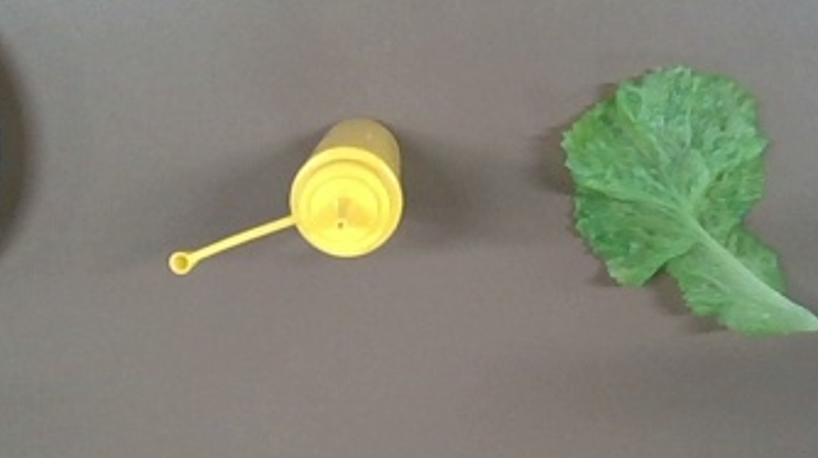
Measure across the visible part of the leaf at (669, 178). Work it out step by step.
Physical size: about 13.9 cm
Opposite edges: (640, 77), (709, 315)
Size in pixels = sqrt((709 - 640)^2 + (315 - 77)^2) = 248 px
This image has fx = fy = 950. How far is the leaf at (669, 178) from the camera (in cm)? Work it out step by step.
Depth = focal length * physical size / size in pixels = 950 * 13.9 / 248 = 53.2 cm
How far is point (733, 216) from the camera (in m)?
0.54
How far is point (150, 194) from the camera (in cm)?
54.6
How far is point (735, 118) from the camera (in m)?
0.52
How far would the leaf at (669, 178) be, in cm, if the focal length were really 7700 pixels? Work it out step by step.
Depth = focal length * physical size / size in pixels = 7700 * 13.9 / 248 = 431.6 cm
